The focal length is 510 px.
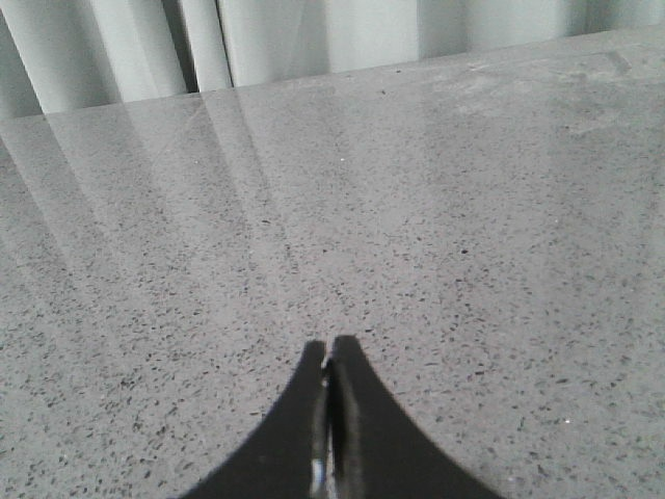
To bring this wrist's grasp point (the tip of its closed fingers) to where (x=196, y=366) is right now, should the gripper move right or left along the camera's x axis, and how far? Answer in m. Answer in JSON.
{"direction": "left", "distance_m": 0.059}

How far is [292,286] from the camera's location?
258 mm

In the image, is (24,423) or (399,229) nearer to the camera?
(24,423)

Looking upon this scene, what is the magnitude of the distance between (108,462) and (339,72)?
0.533m

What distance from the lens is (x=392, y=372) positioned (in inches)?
7.84

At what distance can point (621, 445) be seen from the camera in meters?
0.160

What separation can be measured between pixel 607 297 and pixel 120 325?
0.223 m

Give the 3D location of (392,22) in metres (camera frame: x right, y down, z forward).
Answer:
(0.073, -0.250, 0.598)

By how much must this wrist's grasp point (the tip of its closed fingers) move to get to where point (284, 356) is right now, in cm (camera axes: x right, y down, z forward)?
(-2.2, 1.8, 10.0)

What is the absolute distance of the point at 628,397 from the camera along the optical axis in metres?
0.174

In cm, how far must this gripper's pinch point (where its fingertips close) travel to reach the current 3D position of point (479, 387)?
9.0

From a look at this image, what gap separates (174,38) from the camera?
2.058ft

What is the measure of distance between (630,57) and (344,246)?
1.281ft

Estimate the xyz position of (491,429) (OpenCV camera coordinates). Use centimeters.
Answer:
(5.4, 6.4, 17.1)

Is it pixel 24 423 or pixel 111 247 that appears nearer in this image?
pixel 24 423

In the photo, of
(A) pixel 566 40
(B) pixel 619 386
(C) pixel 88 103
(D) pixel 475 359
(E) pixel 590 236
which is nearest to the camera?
(B) pixel 619 386

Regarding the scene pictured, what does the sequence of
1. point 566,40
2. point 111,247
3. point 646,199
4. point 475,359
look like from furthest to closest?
point 566,40 → point 111,247 → point 646,199 → point 475,359

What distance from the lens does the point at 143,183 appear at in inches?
16.21

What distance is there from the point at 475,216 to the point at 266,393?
0.156m

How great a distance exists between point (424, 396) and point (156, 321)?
0.446ft

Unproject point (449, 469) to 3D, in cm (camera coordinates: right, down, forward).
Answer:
(1.5, 3.0, 6.6)

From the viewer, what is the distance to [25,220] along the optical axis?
0.382 metres

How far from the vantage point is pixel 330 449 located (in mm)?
102

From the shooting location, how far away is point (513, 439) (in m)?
0.167

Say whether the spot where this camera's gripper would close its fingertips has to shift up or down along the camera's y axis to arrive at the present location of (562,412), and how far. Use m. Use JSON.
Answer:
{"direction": "down", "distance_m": 0.027}

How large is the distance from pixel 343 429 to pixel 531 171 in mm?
278

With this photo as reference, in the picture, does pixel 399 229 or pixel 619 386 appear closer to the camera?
pixel 619 386
